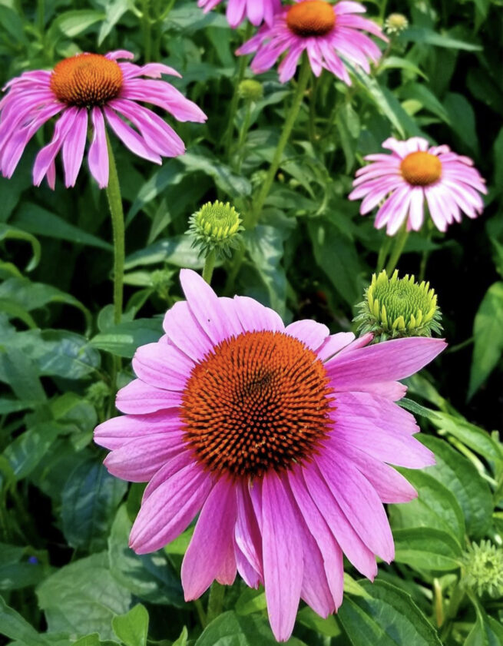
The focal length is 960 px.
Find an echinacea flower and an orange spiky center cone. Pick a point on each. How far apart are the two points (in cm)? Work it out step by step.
Echinacea flower: at (266, 448), depth: about 22.0 cm
Orange spiky center cone: at (256, 405), depth: about 22.1 cm
Offset across the image: about 1.0 cm
Depth offset = 22.1 - 22.0 = 0.1 cm
Total distance = sqrt(offset across the image^2 + depth offset^2) = sqrt(1.0^2 + 0.1^2) = 1.0 cm
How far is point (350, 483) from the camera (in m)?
0.218
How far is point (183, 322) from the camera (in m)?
0.243
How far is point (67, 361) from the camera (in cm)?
32.9
